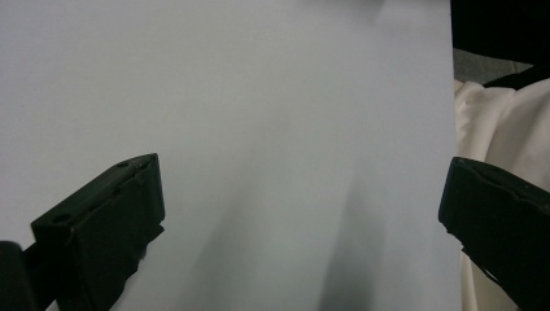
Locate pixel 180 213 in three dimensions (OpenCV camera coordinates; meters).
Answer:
(-0.043, 0.026, 0.128)

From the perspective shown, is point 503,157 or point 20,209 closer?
point 20,209

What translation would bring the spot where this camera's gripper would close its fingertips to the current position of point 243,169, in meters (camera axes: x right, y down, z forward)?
(-0.026, -0.001, 0.033)

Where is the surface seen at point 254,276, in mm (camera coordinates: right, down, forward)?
(-8, 50, 117)

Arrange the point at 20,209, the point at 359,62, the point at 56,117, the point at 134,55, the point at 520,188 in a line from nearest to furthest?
the point at 520,188
the point at 20,209
the point at 56,117
the point at 134,55
the point at 359,62

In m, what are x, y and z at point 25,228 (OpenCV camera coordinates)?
(-0.103, 0.030, 0.115)

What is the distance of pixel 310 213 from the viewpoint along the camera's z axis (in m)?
0.136

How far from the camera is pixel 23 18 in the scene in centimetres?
19.1

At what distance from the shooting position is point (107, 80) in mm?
169

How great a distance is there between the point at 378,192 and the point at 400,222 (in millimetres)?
18

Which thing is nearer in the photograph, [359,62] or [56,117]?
[56,117]

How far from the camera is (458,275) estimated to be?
12.8cm

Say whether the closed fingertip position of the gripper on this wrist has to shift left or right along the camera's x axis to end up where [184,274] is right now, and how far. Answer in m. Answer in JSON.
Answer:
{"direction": "left", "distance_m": 0.046}

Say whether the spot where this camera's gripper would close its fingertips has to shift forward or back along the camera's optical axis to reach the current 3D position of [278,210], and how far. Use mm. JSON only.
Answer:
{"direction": "forward", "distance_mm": 22}

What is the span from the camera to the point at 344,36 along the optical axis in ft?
0.760

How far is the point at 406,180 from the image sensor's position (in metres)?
0.155

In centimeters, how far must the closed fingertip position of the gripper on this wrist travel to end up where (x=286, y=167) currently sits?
3.6

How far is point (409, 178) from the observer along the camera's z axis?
15.6cm

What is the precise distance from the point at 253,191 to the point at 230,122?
46 millimetres

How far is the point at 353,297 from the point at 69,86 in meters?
0.188

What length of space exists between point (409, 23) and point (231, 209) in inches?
9.47

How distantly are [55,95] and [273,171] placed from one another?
0.428 feet

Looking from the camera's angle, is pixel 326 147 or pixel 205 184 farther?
pixel 326 147

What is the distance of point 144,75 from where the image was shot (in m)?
0.176

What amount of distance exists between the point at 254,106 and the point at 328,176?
0.205 ft

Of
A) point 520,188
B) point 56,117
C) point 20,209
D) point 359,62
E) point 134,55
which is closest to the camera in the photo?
point 520,188

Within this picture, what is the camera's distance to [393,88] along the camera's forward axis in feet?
0.656
